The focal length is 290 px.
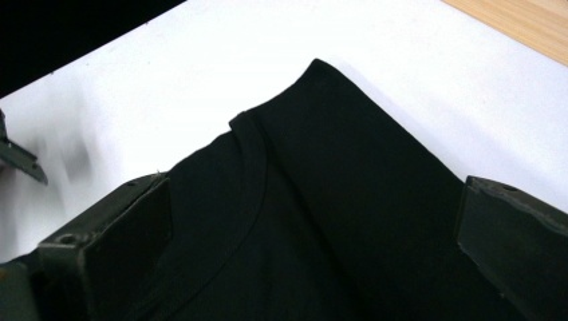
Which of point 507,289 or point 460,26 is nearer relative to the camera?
point 507,289

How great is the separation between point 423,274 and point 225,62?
0.829 feet

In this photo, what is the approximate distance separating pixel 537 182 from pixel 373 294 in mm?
127

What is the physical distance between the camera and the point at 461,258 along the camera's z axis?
0.167m

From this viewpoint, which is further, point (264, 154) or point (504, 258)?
point (264, 154)

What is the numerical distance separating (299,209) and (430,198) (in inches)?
3.36

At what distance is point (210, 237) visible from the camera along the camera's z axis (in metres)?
0.204

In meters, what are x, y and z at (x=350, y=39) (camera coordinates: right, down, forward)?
(0.063, -0.115, 0.276)

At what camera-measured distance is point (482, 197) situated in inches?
3.13

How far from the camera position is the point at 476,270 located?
162 mm

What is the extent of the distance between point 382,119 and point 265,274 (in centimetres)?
13.9

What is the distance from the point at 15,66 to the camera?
38.6 centimetres

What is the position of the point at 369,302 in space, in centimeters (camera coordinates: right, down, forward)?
(4.9, 8.2, 16.6)

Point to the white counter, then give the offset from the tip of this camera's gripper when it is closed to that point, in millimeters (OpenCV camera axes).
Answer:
(201,74), offset (-92, -94, 182)

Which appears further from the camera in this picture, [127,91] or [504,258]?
[127,91]

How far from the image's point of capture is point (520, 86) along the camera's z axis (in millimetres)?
217

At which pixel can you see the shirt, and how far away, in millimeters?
(322, 221), 194 millimeters

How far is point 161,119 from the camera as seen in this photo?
275 mm

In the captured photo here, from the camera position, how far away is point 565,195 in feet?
0.577
